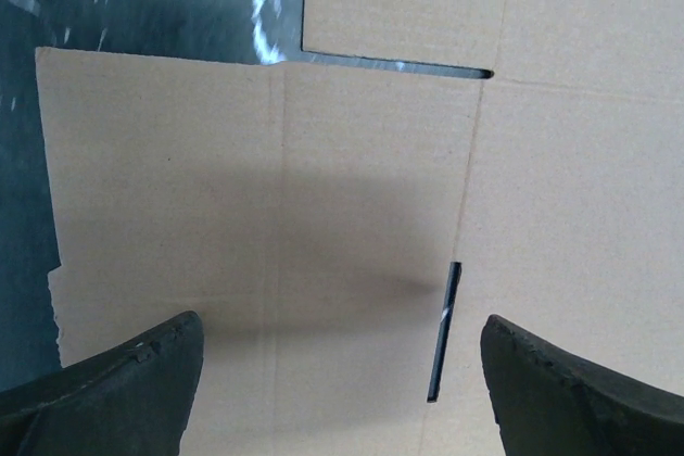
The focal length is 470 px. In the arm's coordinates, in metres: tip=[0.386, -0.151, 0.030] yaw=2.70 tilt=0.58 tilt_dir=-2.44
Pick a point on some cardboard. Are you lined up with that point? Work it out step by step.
Cardboard: at (277, 192)
Where the gripper would land: (334, 310)
Error right in the image ≈ -0.017 m
Error up in the image ≈ 0.040 m
Image right, in the arm's axes = (cos(yaw), sin(yaw)) = (cos(2.70), sin(2.70)) = (-0.904, 0.427)
Image up, in the arm's axes = (-sin(yaw), cos(yaw)) = (-0.427, -0.904)
Move = error right * image right + error up * image up = -0.017 * (-0.904, 0.427) + 0.040 * (-0.427, -0.904) = (-0.002, -0.043) m
Target = tip + move = (0.386, -0.151) + (-0.002, -0.043) = (0.384, -0.194) m
Length of the move = sqrt((-0.002)^2 + (-0.043)^2) = 0.043 m
Lined up (within 0.02 m)? 0.043 >= 0.02, so no
